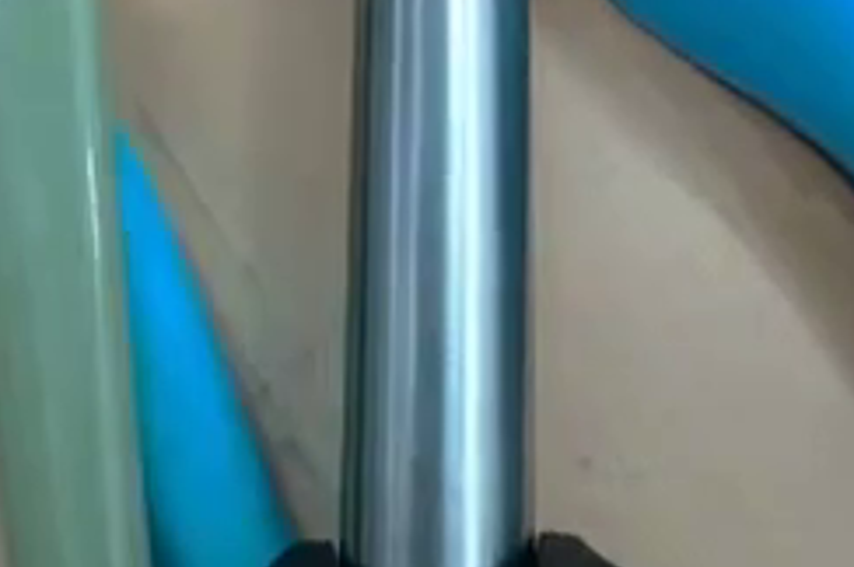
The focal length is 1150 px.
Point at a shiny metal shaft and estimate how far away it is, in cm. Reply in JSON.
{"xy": [435, 533], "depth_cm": 10.0}
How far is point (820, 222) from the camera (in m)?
0.127
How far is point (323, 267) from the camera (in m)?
0.132
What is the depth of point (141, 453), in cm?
12.2
